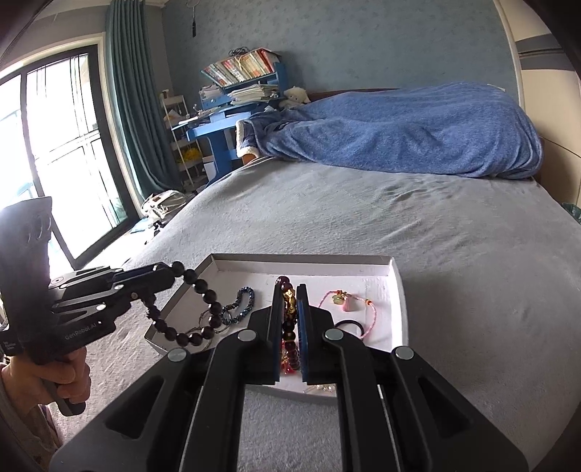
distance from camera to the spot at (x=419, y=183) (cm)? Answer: 59.0
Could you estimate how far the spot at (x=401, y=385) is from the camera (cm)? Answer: 5.2
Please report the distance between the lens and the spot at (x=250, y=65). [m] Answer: 1.294
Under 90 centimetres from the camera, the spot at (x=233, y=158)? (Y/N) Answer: N
